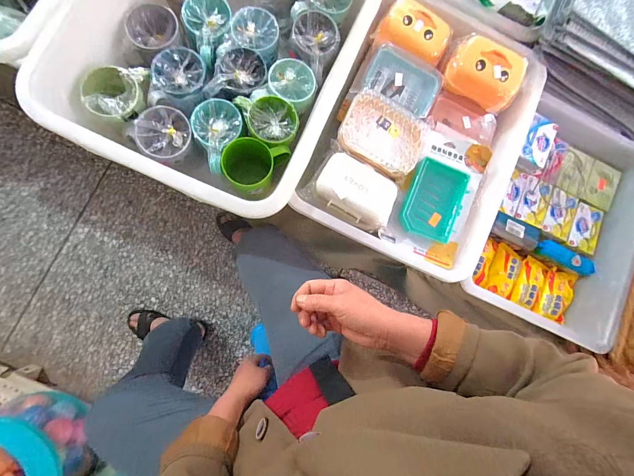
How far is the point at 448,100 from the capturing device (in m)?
0.584

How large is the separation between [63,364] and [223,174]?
920 mm

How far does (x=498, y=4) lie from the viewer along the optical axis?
541 millimetres

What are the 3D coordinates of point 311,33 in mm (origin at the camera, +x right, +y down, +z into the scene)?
(-10, -368, 558)

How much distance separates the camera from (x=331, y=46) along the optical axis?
1.830 ft

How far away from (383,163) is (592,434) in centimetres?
39.4

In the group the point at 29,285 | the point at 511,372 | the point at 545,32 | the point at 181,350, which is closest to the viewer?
the point at 511,372

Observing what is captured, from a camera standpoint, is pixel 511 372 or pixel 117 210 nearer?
pixel 511 372

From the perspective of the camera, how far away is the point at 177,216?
1.046 metres

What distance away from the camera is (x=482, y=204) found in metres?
0.548

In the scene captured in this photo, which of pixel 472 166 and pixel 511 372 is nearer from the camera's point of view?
pixel 511 372

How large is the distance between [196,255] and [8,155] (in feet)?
2.215

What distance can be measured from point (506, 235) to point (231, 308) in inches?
32.45

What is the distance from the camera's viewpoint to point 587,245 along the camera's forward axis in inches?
24.76

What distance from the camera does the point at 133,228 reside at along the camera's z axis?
1.029 m

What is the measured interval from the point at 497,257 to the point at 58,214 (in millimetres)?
1274

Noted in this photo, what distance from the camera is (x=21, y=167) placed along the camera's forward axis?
3.312ft

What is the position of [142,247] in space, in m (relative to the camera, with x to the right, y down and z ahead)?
(-0.577, 0.033, 1.025)

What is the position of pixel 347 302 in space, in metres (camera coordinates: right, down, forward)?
(0.037, 0.078, 0.369)

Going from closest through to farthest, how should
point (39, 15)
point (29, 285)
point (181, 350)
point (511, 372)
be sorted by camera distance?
point (511, 372)
point (39, 15)
point (181, 350)
point (29, 285)

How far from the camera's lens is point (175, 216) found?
104.5 centimetres

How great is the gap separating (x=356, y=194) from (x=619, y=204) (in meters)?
0.589

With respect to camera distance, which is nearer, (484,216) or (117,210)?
(484,216)
